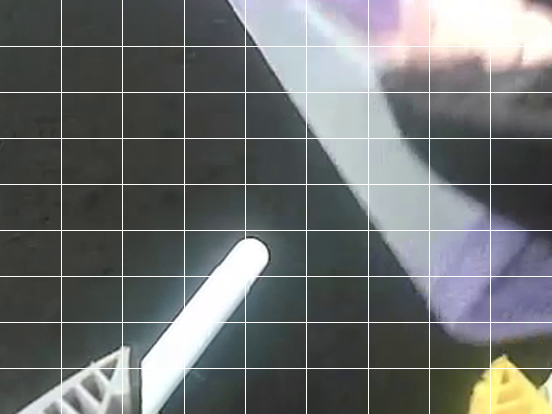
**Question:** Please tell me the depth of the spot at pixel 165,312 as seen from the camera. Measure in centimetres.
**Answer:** 22.6 cm

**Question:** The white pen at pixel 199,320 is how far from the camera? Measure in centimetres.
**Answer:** 22.1 cm

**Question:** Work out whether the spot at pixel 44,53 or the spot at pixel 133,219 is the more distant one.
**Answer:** the spot at pixel 44,53

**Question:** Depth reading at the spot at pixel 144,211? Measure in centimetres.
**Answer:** 25.5 cm

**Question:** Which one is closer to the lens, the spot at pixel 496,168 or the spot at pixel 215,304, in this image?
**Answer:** the spot at pixel 496,168

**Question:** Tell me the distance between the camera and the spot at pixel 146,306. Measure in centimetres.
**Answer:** 22.8 cm

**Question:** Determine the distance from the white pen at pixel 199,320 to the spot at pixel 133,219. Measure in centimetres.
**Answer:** 5.1 cm

